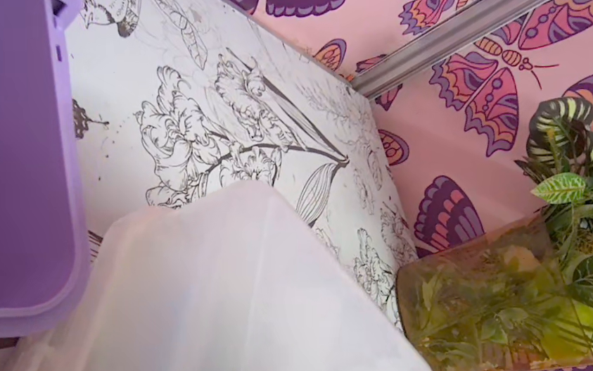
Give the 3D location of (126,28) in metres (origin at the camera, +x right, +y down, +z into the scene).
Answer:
(-0.117, -0.098, 0.326)

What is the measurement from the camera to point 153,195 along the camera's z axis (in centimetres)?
28.4

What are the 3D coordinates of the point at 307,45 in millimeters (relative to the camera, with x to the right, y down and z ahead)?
(7, -158, 628)

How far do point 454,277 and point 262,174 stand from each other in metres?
0.289

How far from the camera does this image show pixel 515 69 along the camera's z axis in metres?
0.721

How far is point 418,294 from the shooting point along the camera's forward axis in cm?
58.5

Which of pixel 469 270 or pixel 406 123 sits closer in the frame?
pixel 469 270

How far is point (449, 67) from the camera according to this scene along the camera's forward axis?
76.2cm

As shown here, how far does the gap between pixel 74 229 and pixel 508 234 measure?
1.710 feet

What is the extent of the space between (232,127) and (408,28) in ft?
1.233

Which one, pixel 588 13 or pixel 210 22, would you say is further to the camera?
pixel 588 13

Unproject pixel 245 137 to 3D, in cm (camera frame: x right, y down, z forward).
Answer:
(-4.6, -3.6, 40.7)

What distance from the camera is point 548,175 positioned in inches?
23.44

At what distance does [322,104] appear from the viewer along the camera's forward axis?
1.957 feet

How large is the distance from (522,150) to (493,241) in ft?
0.595

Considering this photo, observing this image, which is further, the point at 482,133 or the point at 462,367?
the point at 482,133

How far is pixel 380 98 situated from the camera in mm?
799

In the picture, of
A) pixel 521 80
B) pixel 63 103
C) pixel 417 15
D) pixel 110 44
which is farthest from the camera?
pixel 521 80

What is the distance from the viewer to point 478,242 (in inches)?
22.91

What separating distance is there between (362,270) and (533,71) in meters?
0.383

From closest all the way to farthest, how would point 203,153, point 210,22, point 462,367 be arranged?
point 203,153, point 210,22, point 462,367

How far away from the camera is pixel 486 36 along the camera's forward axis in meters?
0.737

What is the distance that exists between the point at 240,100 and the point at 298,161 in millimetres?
88
